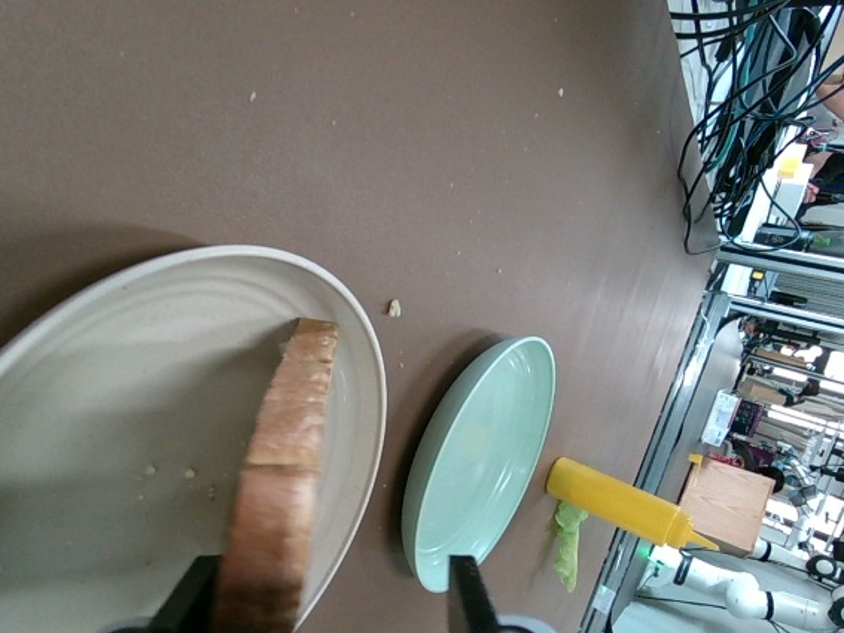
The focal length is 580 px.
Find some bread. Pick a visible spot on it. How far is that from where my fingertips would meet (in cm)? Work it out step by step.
Where the fingertips would meet: at (336, 581), depth ≈ 16.4 cm
Bread: at (283, 522), depth ≈ 13.8 cm
Ahead = object depth - fingertip depth = 13.8 - 16.4 = -2.6 cm
Right of the fingertips ≈ -1.1 cm
Down from the fingertips ≈ -2.4 cm
Total distance = sqrt(ahead^2 + right^2 + down^2) = sqrt((-2.6)^2 + (-1.1)^2 + (-2.4)^2) = 3.7 cm
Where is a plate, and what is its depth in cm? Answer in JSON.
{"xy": [87, 447], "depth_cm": 18.1}
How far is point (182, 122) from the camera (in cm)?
18.1
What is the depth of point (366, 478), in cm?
30.8
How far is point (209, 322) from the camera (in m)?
0.204
